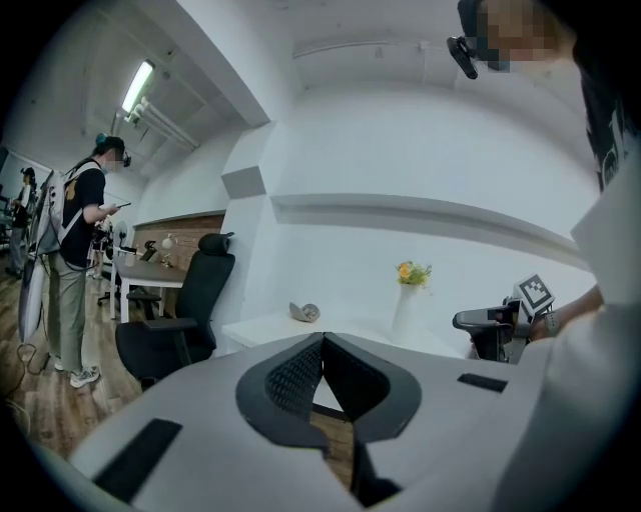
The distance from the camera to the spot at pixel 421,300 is 77 centimetres.
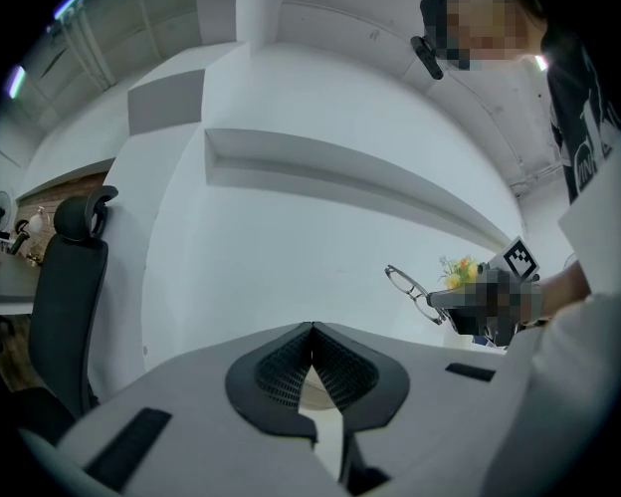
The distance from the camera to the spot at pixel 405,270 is 64 centimetres.
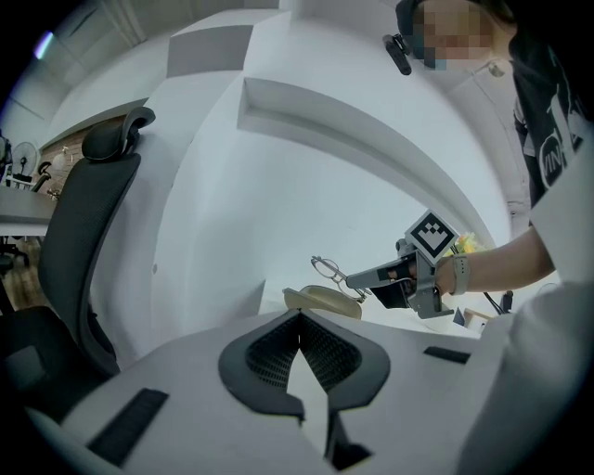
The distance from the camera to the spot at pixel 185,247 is 40 centimetres.
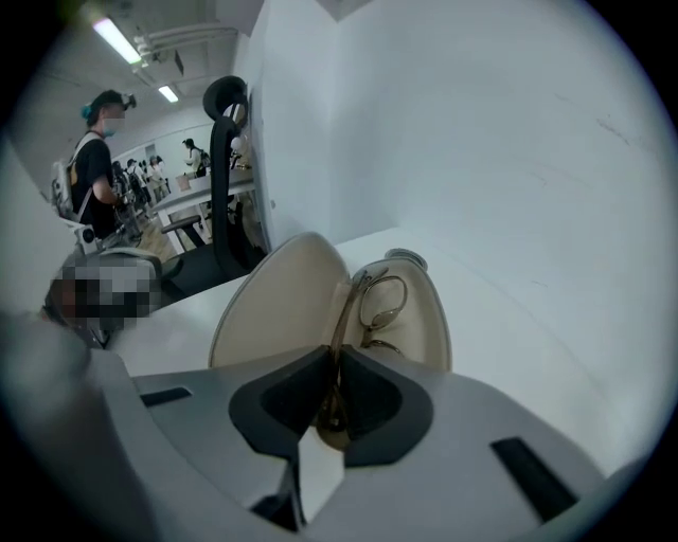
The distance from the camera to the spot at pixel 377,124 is 27 centimetres.
